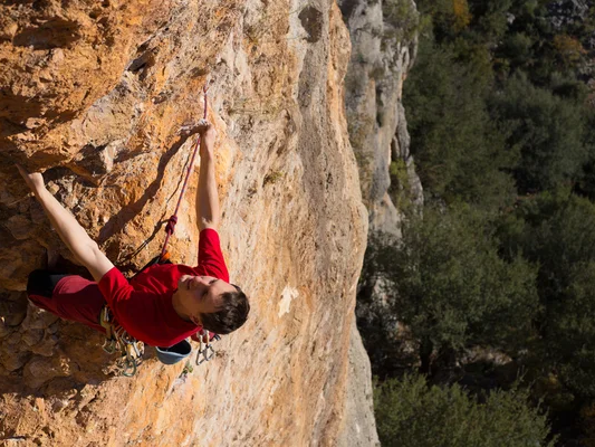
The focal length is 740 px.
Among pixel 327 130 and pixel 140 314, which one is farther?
pixel 327 130

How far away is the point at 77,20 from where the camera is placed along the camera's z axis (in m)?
2.98

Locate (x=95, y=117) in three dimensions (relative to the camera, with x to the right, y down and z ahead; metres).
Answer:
(-0.98, -0.51, 3.57)

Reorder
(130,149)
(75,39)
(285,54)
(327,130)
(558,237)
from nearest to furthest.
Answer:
(75,39) < (130,149) < (285,54) < (327,130) < (558,237)

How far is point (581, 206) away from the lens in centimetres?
3001

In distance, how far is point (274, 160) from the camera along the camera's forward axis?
567cm

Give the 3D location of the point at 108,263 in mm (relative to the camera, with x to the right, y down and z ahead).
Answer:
(-909, 191, 3544)

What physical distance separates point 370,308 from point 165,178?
58.6ft

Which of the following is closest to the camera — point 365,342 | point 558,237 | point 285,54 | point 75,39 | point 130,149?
point 75,39

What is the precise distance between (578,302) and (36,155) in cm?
2075

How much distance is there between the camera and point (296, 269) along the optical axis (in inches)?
248

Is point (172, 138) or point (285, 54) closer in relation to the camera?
point (172, 138)

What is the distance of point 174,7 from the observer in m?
3.56

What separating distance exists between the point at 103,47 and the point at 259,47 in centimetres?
231

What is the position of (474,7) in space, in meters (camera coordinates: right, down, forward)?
(10.74, -13.07, 44.49)

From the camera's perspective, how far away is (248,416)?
5.79m

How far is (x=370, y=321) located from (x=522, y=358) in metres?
4.79

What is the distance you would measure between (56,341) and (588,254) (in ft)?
80.5

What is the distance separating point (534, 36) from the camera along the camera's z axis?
44.1 metres

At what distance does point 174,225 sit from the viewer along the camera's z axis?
414cm

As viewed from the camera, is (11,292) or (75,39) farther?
(11,292)

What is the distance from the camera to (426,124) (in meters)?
30.3

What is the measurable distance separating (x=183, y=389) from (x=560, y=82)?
40.2 metres
